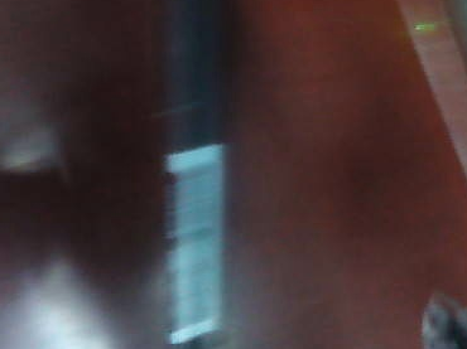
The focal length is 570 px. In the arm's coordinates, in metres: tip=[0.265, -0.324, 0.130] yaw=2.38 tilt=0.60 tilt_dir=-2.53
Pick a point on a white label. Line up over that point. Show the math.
White label: at (192, 207)
Where the gripper would land: (196, 236)
Offset right in the picture ≈ -0.001 m
Offset up in the picture ≈ 0.009 m
Picture right, in the arm's axes = (cos(yaw), sin(yaw)) = (cos(2.38), sin(2.38)) = (-0.724, 0.690)
Picture up, in the arm's axes = (-sin(yaw), cos(yaw)) = (-0.690, -0.724)
Move = offset right * picture right + offset up * picture up = -0.001 * (-0.724, 0.690) + 0.009 * (-0.690, -0.724) = (-0.005, -0.007) m
New position = tip + move = (0.265, -0.324) + (-0.005, -0.007) = (0.260, -0.331) m
Distance to move = sqrt((-0.005)^2 + (-0.007)^2) = 0.009 m
Lined up before moving (within 0.02 m)? 0.009 < 0.02, so yes
